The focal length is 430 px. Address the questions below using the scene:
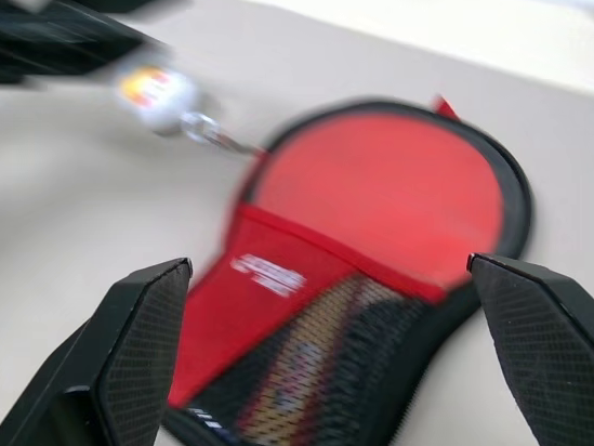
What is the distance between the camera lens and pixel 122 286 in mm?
77

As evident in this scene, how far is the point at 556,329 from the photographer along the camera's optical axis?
0.237 ft

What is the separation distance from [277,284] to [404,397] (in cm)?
7.9

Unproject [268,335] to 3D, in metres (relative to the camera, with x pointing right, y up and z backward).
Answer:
(-0.013, -0.052, -0.198)

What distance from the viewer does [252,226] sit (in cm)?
24.1

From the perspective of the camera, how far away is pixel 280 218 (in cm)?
24.4

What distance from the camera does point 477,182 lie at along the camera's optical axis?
0.26 meters

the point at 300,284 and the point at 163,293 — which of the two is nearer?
the point at 163,293

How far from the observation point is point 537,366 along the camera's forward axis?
7.8 cm

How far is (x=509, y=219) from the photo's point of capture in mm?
243

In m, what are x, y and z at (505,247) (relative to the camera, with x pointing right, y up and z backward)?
(0.111, -0.013, -0.230)

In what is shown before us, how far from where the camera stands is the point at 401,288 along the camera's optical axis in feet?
0.70

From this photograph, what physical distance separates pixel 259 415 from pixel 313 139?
0.18 meters

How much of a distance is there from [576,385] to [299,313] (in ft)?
0.48

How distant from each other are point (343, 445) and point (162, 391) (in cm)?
11.5

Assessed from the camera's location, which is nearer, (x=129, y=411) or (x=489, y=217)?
(x=129, y=411)

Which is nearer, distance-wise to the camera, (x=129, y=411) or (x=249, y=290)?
(x=129, y=411)

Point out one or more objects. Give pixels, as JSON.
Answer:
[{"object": "paddle", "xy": [307, 356]}]
